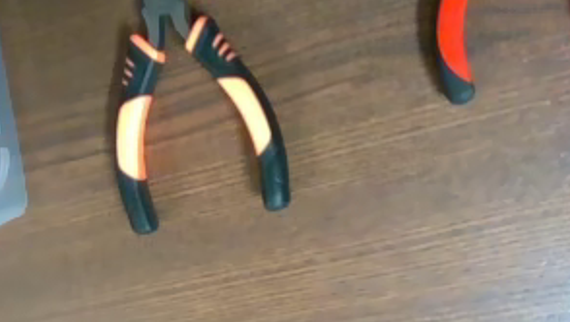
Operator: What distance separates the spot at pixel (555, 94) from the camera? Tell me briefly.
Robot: Maybe 27.6 cm.
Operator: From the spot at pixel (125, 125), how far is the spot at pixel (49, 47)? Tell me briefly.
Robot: Looks like 6.1 cm.
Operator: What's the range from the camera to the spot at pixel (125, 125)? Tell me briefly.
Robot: It's about 27.8 cm away.
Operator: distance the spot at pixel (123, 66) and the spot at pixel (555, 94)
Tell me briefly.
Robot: Looks like 18.7 cm.
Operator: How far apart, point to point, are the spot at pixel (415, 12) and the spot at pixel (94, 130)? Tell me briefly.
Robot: Straight line: 15.6 cm.
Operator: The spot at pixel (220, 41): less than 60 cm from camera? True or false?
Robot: true
